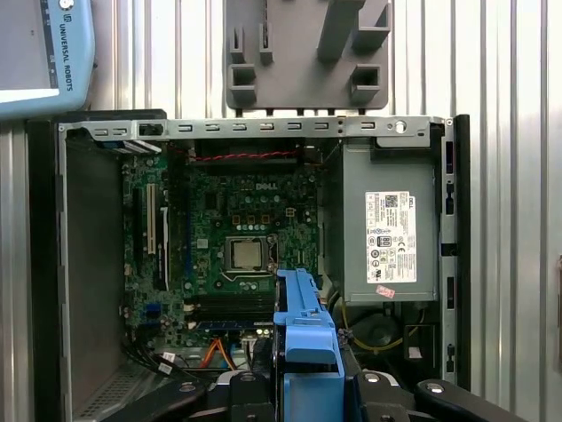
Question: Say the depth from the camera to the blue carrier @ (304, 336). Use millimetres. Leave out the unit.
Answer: 127

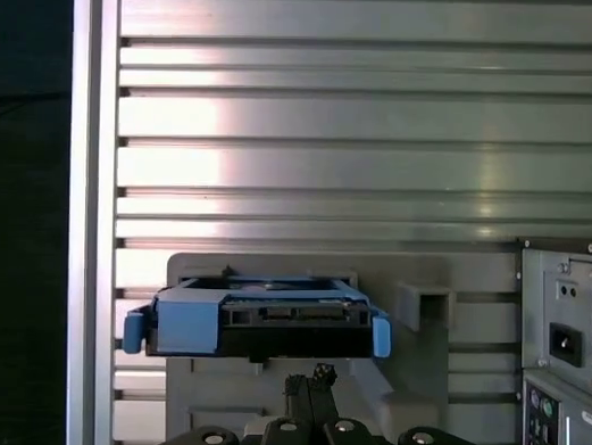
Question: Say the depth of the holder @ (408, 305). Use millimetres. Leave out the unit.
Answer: 322

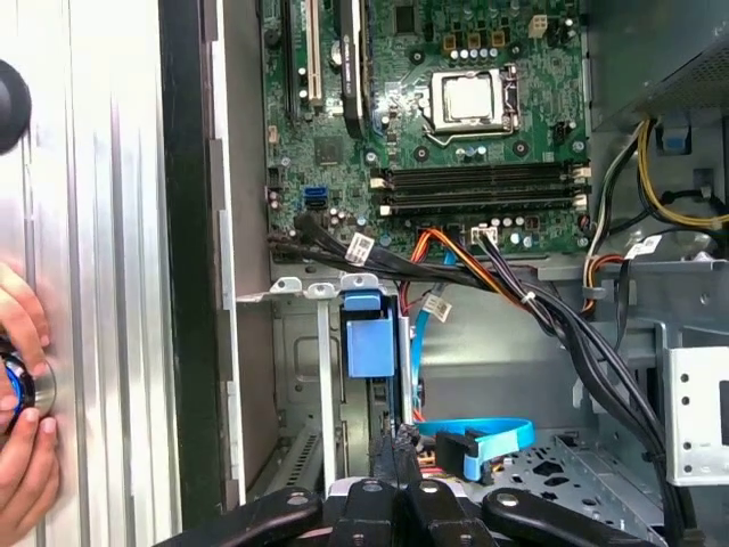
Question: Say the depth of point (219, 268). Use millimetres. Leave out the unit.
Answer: 199

